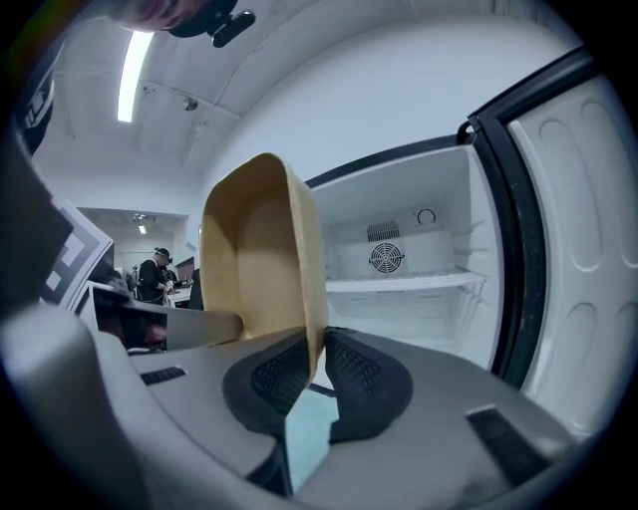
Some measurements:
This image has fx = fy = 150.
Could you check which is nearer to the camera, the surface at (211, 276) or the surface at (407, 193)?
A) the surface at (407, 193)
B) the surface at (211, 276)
B
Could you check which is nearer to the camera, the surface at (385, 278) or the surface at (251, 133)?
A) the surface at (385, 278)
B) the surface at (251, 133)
A
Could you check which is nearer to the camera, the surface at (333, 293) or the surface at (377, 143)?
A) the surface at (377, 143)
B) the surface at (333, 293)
B
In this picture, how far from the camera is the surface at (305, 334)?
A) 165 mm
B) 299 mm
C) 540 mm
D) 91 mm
D
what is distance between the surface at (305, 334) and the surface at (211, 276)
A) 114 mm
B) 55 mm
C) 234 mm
A
